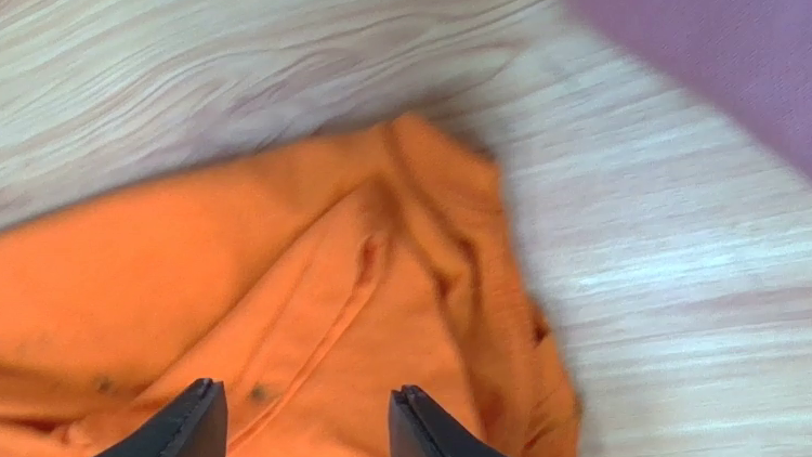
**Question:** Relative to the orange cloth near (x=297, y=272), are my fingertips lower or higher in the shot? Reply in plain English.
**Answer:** The fingertips are lower in the shot.

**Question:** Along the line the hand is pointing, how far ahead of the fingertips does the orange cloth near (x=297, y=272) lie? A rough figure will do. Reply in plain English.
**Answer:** Something like 107 mm.

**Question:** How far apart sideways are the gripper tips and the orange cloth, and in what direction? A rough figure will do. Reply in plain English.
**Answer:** Looks like 3 mm left.

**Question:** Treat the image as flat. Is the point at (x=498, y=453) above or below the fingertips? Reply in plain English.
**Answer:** The point at (x=498, y=453) appears below the fingertips in the image.

